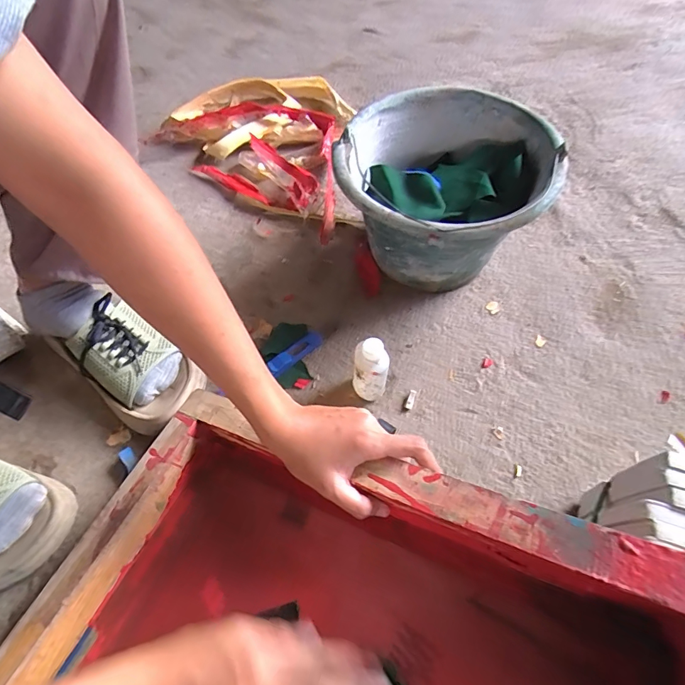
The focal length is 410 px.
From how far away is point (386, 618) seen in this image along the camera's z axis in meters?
0.291

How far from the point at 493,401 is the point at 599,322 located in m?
0.185

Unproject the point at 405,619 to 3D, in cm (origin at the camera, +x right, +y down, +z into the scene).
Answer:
(4.4, 19.2, 28.7)

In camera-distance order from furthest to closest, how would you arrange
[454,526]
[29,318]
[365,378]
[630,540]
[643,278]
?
[643,278], [29,318], [365,378], [454,526], [630,540]

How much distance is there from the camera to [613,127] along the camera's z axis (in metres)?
0.723

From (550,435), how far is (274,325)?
1.115 feet

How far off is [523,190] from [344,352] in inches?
10.54

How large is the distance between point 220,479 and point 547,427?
344 mm

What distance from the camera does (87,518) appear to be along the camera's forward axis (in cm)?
41.4

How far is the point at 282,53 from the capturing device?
92.1 cm

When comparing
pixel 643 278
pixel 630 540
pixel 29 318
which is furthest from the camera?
pixel 643 278

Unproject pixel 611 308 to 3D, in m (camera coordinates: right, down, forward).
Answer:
(0.341, -0.043, 0.525)

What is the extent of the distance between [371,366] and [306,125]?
0.503 metres

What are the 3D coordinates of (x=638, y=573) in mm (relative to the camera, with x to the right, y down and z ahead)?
(164, 127, 229)

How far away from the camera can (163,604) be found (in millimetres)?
351

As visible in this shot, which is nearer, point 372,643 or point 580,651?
point 580,651

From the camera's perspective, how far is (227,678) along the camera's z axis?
0.262 metres

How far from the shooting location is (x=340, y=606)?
0.303 m

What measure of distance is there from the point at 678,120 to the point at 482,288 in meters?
0.546

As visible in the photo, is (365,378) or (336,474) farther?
(365,378)

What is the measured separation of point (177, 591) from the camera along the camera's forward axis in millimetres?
355

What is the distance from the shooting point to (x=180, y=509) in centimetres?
39.7

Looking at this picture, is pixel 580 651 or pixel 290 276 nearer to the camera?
pixel 580 651
